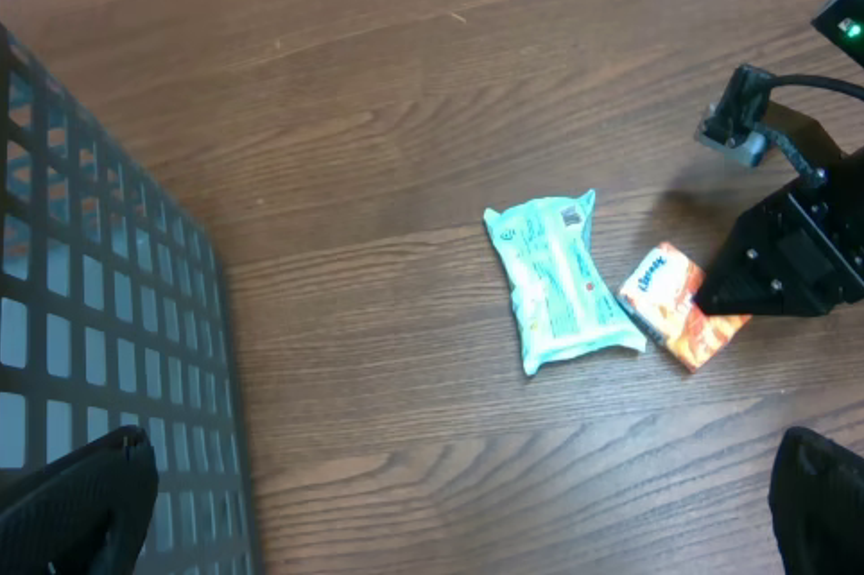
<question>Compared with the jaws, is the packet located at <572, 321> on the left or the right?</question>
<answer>Right, no doubt.</answer>
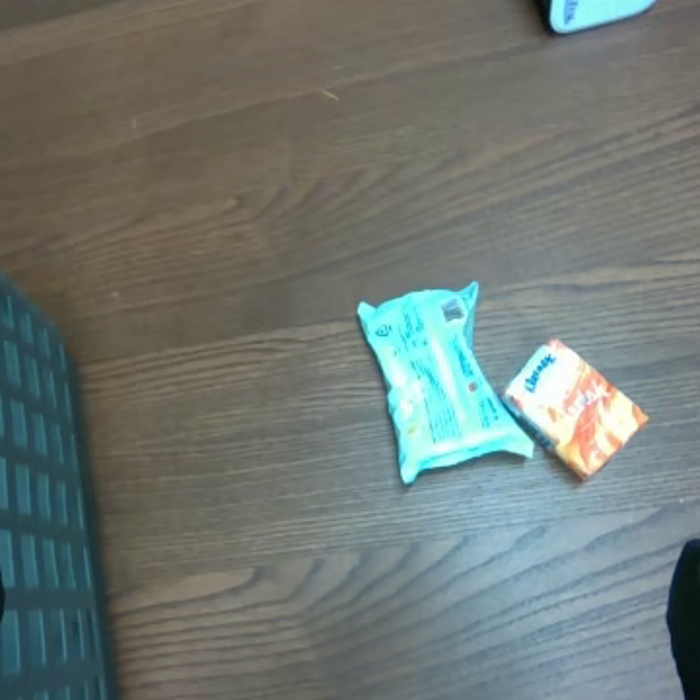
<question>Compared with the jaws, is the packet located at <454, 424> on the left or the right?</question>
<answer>Right, no doubt.</answer>
